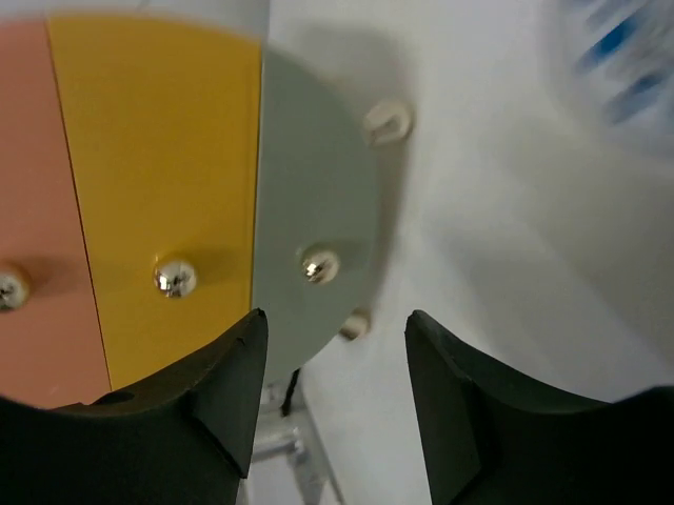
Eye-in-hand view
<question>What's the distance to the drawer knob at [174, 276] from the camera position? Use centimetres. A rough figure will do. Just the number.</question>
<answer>20</answer>
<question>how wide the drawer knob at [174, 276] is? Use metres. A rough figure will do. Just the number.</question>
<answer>0.02</answer>
